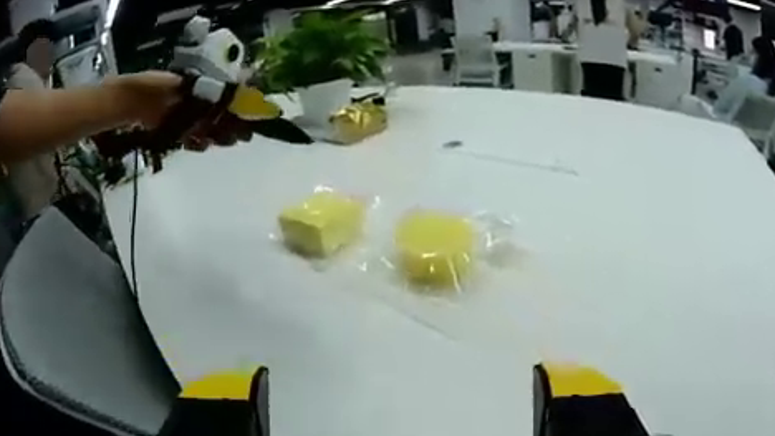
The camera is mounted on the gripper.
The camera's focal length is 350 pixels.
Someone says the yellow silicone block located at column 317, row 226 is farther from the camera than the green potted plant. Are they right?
no

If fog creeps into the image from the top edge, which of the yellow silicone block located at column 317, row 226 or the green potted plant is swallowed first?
the green potted plant

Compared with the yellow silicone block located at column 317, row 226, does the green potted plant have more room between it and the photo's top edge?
no

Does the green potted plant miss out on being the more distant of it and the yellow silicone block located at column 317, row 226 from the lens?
no

